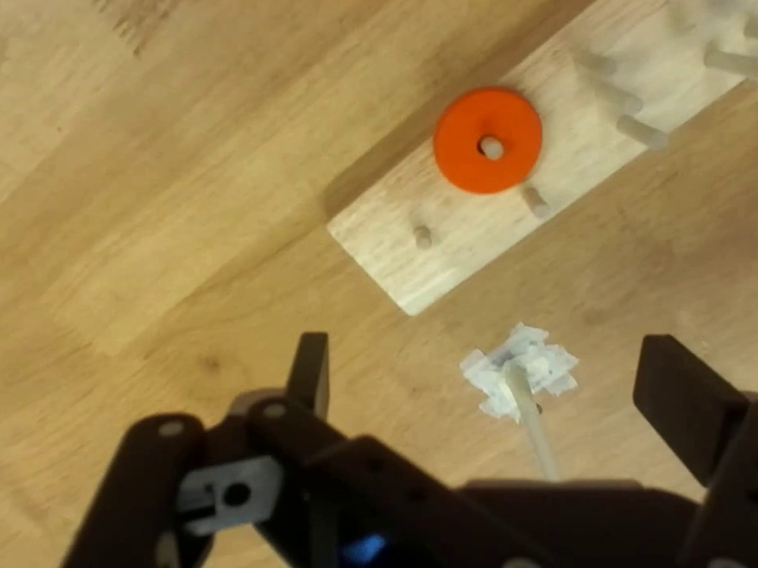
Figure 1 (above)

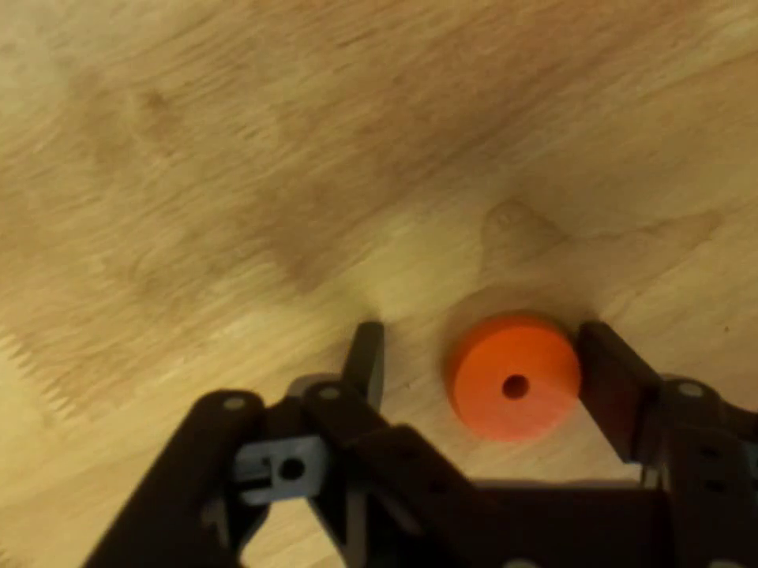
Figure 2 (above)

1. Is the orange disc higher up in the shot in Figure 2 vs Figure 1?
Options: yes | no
no
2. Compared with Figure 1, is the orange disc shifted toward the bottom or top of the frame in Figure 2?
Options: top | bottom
bottom
